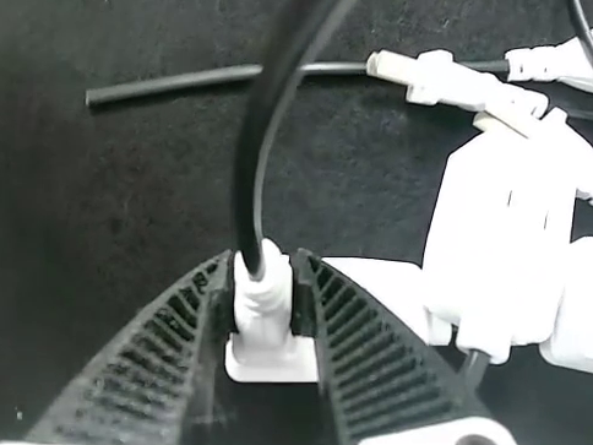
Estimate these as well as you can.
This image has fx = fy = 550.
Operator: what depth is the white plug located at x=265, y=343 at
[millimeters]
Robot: 126 millimeters
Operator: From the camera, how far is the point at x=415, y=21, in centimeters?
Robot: 17.8 centimeters
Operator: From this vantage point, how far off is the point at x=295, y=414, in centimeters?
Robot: 14.5 centimeters
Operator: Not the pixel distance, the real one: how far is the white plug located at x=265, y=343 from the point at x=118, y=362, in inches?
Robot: 1.5 inches
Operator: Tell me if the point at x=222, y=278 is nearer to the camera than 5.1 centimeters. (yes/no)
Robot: no
